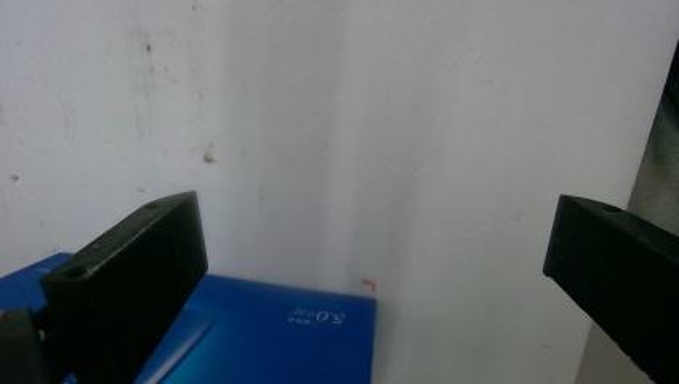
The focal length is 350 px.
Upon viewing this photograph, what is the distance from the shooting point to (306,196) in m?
0.225

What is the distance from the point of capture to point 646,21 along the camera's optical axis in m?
0.176

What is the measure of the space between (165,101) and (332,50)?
0.367 ft

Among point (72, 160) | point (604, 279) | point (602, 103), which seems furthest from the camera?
point (72, 160)

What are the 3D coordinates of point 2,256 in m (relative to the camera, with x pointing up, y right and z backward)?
(-0.051, -0.268, -0.275)

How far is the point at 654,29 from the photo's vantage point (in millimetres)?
176

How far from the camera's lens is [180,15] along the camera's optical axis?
0.206 meters

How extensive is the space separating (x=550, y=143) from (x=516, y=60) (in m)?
0.051

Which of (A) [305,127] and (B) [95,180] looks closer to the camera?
(A) [305,127]

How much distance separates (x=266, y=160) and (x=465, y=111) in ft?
0.406

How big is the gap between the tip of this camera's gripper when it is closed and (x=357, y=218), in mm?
112

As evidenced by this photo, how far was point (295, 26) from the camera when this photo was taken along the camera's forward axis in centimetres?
19.9

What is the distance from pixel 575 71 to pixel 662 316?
6.49 inches

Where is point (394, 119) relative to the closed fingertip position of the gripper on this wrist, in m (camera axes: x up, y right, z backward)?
(0.051, 0.023, -0.092)

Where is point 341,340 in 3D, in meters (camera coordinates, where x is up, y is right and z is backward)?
(-0.083, 0.001, -0.195)

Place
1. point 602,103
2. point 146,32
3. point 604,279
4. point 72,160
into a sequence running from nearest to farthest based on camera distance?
point 604,279, point 602,103, point 146,32, point 72,160

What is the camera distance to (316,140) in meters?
0.215

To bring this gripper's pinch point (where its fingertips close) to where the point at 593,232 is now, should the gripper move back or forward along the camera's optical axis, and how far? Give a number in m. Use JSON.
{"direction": "back", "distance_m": 0.035}

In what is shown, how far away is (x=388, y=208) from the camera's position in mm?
220

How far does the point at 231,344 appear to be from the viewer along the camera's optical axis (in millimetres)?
188

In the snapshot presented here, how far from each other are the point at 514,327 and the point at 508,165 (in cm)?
11.1

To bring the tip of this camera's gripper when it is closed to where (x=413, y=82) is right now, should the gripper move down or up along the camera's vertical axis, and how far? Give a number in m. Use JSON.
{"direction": "up", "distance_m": 0.070}

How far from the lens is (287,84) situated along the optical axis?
208mm

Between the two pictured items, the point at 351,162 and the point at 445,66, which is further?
the point at 351,162

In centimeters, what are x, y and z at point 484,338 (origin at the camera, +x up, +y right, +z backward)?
(-10.0, 9.9, -23.6)

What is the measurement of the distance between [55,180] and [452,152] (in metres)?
0.276

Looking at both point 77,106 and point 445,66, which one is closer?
point 445,66
